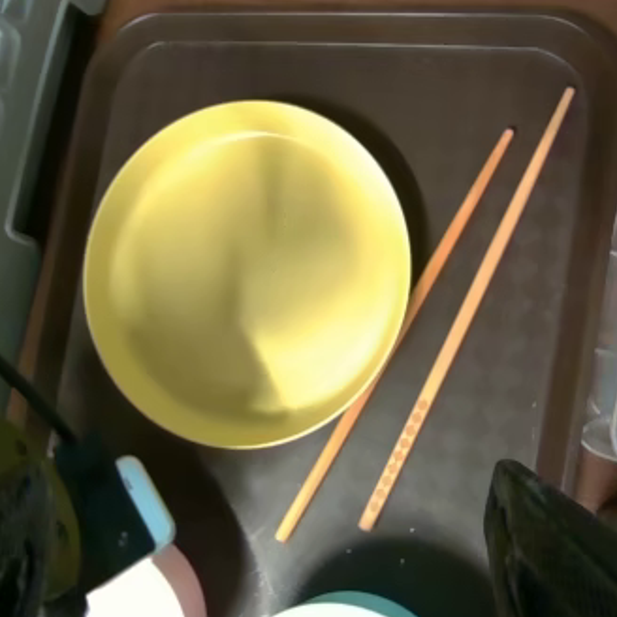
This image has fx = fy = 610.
Question: So how far is the dark serving tray located at (424, 81) from the yellow plate located at (249, 260)?
Answer: Roughly 0.133 m in a straight line.

Question: Looking at the picture, what's the actual width of the yellow plate located at (249, 260)?
Answer: Best guess: 0.187 m.

